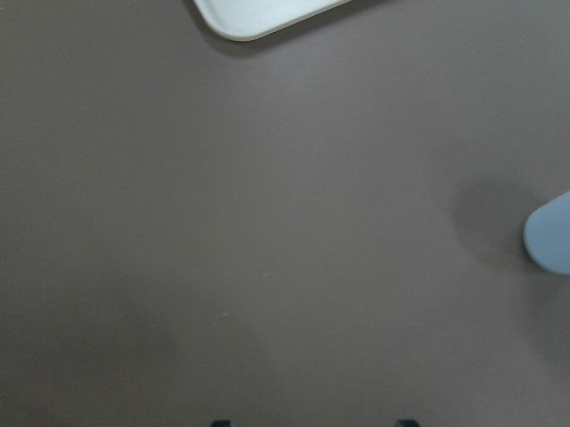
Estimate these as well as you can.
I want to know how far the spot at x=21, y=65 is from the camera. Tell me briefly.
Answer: About 0.332 meters from the camera.
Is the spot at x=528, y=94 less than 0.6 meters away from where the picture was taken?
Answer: Yes
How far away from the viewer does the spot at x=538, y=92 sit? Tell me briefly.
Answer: Close to 0.371 meters.
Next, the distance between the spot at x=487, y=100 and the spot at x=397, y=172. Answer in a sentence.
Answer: My estimate is 0.110 meters.
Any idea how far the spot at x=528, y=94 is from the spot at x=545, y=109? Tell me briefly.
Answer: 0.020 meters
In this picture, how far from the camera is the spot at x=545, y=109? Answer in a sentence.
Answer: I'd say 0.367 meters.
